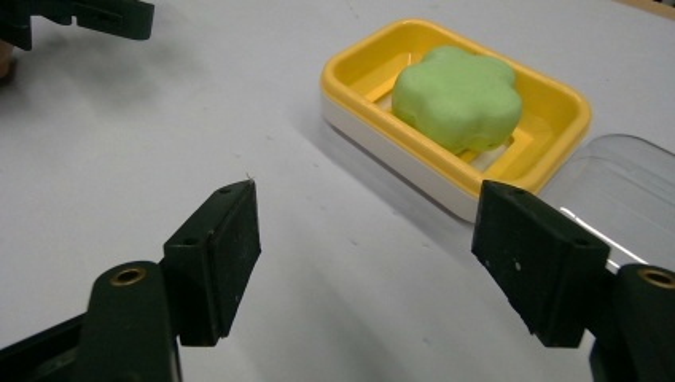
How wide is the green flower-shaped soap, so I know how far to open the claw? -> 0.060 m
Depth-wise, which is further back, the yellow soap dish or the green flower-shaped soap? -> The yellow soap dish
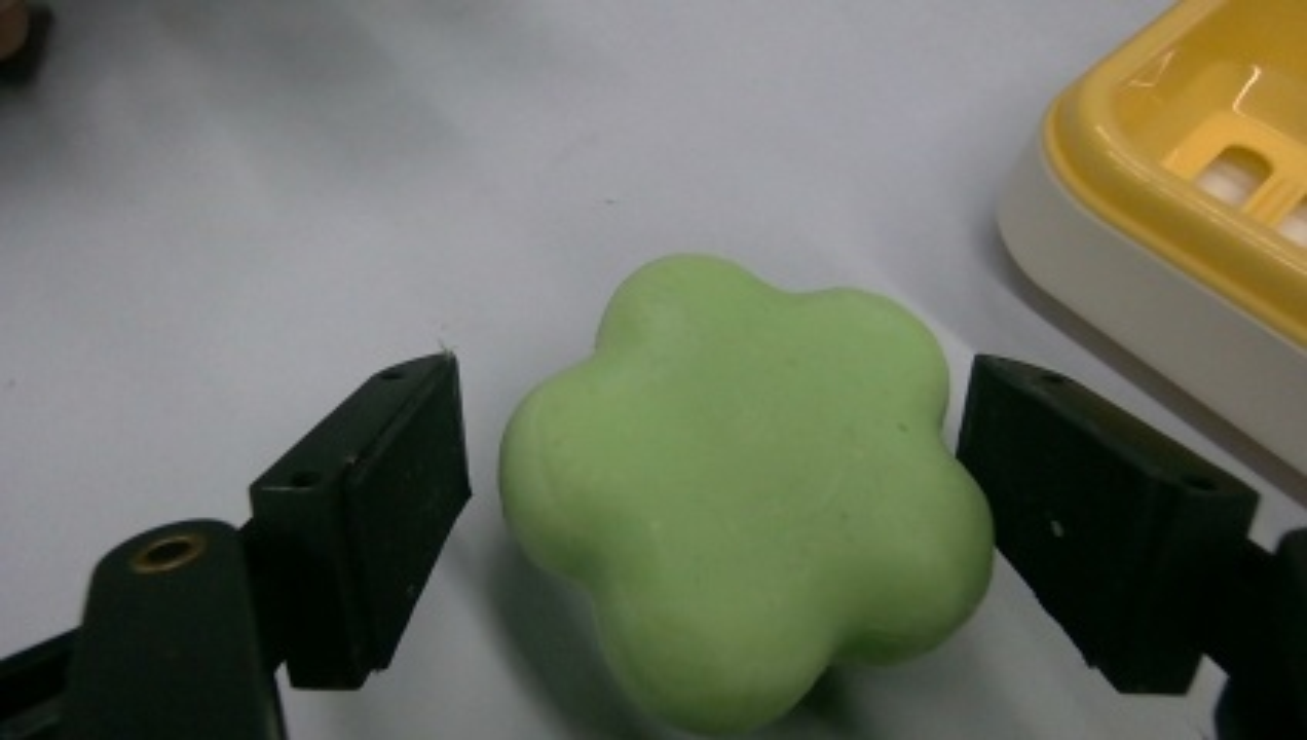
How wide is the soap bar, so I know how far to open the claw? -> 0.057 m
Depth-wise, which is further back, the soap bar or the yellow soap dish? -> The yellow soap dish
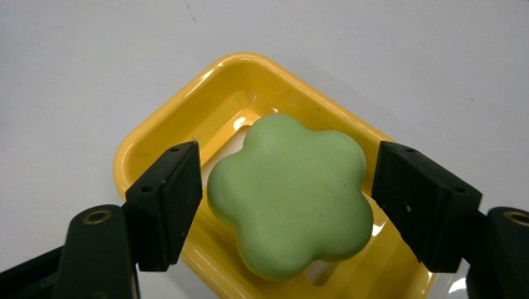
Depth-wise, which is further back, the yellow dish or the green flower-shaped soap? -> The yellow dish
